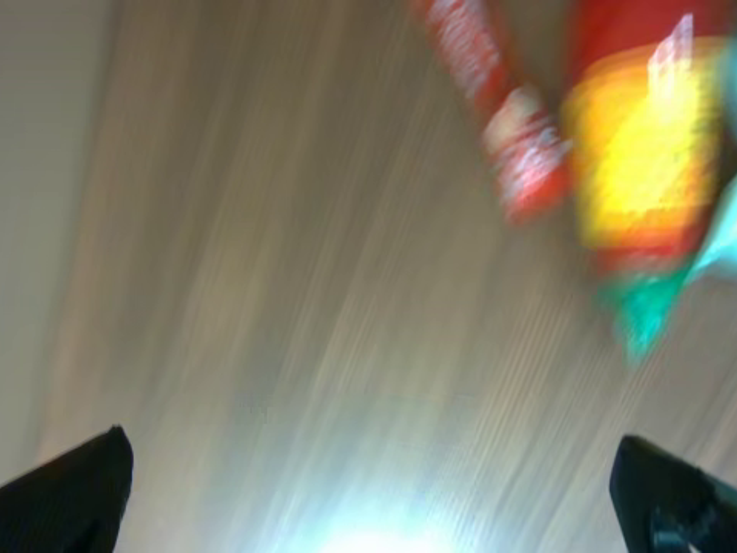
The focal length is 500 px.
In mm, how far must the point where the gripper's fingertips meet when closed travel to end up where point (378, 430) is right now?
239

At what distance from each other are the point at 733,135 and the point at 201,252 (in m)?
0.331

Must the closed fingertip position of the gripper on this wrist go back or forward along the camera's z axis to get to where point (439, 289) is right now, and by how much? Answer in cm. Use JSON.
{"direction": "forward", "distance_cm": 21.2}

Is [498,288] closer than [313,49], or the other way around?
[498,288]

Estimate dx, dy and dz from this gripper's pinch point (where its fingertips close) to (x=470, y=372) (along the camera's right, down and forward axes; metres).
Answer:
(0.062, 0.024, 0.207)

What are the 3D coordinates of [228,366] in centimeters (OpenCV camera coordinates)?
(-10.2, 6.5, 36.2)

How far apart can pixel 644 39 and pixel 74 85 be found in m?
0.394

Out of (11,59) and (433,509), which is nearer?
(433,509)

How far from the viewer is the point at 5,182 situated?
36.3 centimetres

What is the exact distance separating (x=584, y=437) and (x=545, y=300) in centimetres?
8.0

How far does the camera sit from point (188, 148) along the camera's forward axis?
36.9 cm

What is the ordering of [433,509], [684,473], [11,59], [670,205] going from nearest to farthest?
[684,473], [670,205], [433,509], [11,59]

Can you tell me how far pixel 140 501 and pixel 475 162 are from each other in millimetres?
361

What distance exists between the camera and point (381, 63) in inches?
12.39

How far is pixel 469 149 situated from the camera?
29.8cm

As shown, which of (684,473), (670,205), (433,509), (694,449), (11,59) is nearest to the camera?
(684,473)

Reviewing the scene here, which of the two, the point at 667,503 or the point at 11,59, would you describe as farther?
the point at 11,59

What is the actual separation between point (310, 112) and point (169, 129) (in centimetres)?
11.8

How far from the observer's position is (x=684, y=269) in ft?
0.795

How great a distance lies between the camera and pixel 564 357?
0.283 metres

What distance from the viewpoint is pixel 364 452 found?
32.8 centimetres

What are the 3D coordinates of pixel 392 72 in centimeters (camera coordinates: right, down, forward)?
(1.5, -12.8, 31.3)

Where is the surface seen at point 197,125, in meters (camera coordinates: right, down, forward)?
(-0.126, -0.111, 0.366)

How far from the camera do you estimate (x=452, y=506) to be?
1.014 feet

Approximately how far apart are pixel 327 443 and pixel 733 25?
33.0 cm

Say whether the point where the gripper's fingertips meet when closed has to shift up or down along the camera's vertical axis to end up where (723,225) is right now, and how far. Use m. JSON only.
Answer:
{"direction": "up", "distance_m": 0.059}

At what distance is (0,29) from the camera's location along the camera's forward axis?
330mm
